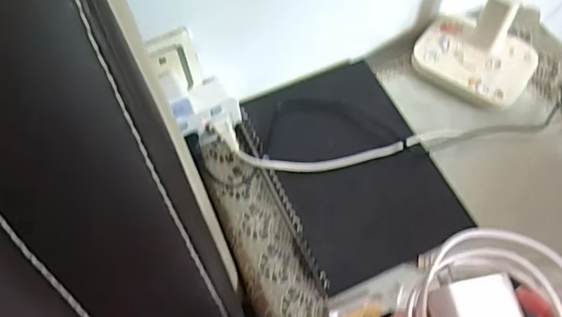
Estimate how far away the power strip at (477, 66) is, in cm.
63.7
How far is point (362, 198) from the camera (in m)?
0.559
